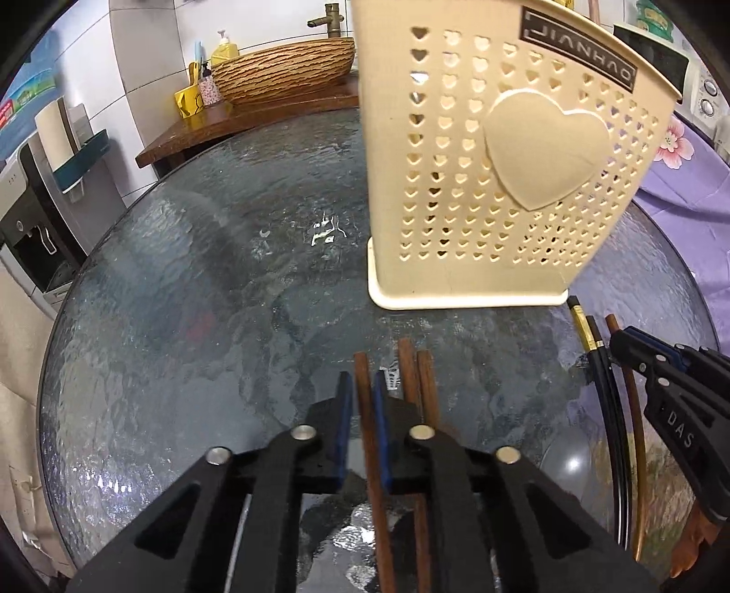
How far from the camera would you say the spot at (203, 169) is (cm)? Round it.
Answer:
around 30 centimetres
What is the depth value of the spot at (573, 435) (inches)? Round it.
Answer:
around 4 inches
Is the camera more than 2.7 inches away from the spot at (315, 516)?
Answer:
yes
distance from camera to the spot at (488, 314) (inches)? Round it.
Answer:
around 6 inches
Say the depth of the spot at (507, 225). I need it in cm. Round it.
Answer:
around 11 centimetres
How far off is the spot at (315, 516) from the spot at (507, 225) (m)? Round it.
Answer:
around 0.15 metres
